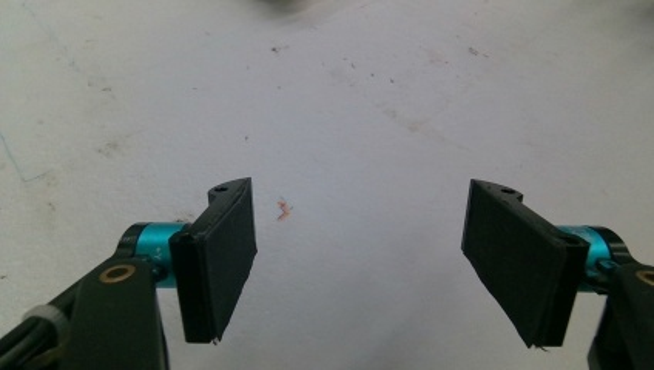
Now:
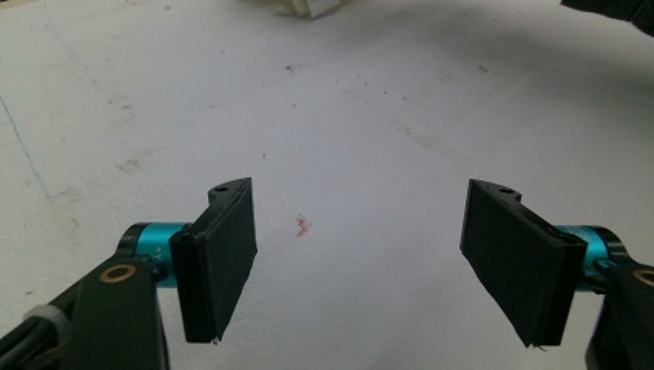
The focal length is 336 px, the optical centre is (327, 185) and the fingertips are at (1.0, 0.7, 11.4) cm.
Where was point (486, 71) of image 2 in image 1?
[476, 53]
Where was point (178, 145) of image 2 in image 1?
[158, 128]
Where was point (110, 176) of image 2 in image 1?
[88, 159]
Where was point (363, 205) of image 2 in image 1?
[346, 189]
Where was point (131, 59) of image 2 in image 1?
[112, 40]
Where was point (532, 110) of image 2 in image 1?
[522, 93]
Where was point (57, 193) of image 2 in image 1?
[33, 176]
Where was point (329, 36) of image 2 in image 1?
[317, 17]
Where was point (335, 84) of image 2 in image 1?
[321, 65]
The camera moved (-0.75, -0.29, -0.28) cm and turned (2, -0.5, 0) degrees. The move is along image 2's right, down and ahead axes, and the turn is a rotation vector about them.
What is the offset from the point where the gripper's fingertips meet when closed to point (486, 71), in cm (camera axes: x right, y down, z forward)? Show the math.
Same point in image 1: (476, 53)
Lens distortion: small
Without the rotation = (476, 53) rotated by (-2, 0.5, 0) degrees = (478, 66)
Disparity in x = 478 - 486 = -8 px, too small to triangulate
Estimated depth ≈ 25.2 cm
Right of the camera = (x - centre x) · depth / focal length = (486 - 327) · 25.2 / 336 = 11.9 cm
Down from the camera = (y - centre y) · depth / focal length = (71 - 185) · 25.2 / 336 = -8.5 cm
Offset = (right, down, depth) - fingertips = (11.9, -8.5, 25.2) - (1.0, 0.7, 11.4) = (10.9, -9.2, 13.8) cm
Between the fingers? no
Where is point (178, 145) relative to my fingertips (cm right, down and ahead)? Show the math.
Same point in image 1: (158, 128)
Lens distortion: small
Without the rotation = (158, 128) rotated by (-2, 0.5, 0) degrees = (163, 140)
Disparity in x = 163 - 178 = -15 px
Pixels from centre = 163 - 327 = -164 px
Depth = (focal length · move right - pixels from centre · move ahead) / disparity = (336 · (-0.75) - (-164) · (-0.28)) / (-15) = (-252 - 45.92) / (-15) = -297.92 / (-15) = 19.9 cm
Right of the camera = (x - centre x) · depth / focal length = (178 - 327) · 19.9 / 336 = -8.8 cm
Down from the camera = (y - centre y) · depth / focal length = (145 - 185) · 19.9 / 336 = -2.4 cm
Offset = (right, down, depth) - fingertips = (-8.8, -2.4, 19.9) - (1.0, 0.7, 11.4) = (-9.8, -3.1, 8.5) cm
Between the fingers? no
